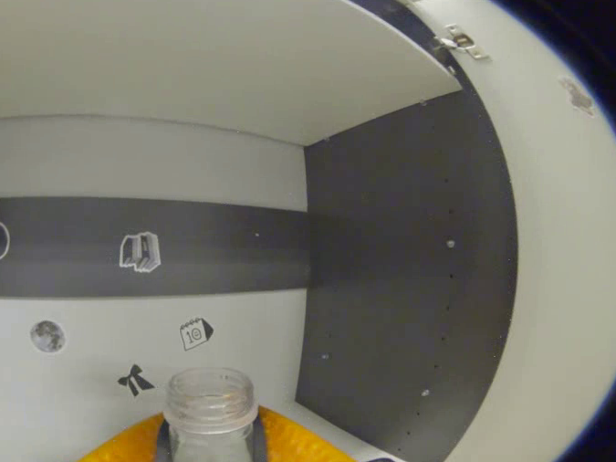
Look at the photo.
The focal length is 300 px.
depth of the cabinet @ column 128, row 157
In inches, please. approximately 10.6 inches
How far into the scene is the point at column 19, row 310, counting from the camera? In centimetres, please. approximately 17.1 centimetres
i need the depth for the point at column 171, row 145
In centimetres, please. approximately 30.3 centimetres
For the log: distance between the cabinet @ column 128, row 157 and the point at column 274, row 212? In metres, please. approximately 0.198 metres
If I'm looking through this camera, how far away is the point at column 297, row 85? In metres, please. approximately 0.270 metres
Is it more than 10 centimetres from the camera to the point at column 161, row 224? yes
